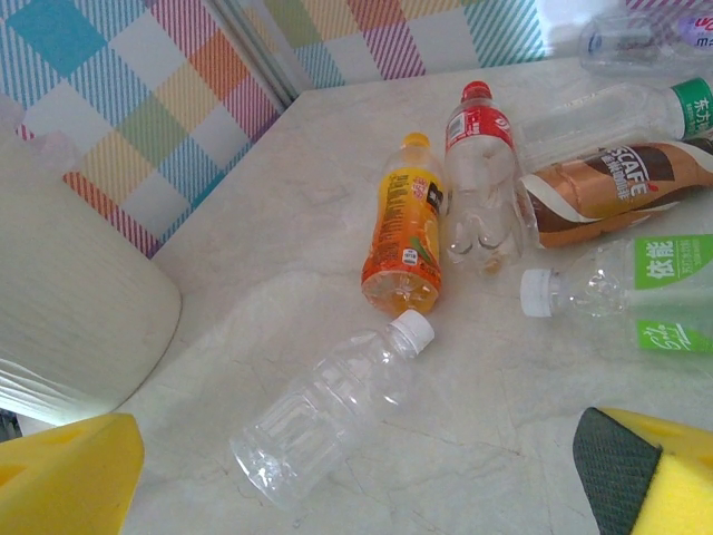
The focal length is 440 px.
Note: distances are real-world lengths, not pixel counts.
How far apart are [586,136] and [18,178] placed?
1.609ft

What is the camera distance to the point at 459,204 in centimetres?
34.7

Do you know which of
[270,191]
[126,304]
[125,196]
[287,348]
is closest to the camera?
[287,348]

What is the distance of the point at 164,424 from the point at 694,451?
1.524ft

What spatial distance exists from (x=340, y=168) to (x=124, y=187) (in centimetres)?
38.3

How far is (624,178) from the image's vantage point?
28.9cm

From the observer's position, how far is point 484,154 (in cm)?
37.3

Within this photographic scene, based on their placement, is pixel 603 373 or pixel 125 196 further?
pixel 125 196

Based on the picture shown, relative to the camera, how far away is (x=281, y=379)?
1.318 ft

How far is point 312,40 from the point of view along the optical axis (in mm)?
722

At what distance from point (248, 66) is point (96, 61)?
267 millimetres

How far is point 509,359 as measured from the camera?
30.7 centimetres

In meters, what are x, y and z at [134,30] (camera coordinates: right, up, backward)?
(-0.341, 0.374, -0.681)

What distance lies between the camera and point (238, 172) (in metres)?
0.748

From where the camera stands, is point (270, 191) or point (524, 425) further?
point (270, 191)

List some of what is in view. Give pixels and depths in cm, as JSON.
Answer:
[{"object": "loose plastic bottles", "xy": [403, 240], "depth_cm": 34.7}]

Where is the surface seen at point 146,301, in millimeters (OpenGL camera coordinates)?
(-237, -38, -505)

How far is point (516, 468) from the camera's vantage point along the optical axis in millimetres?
262
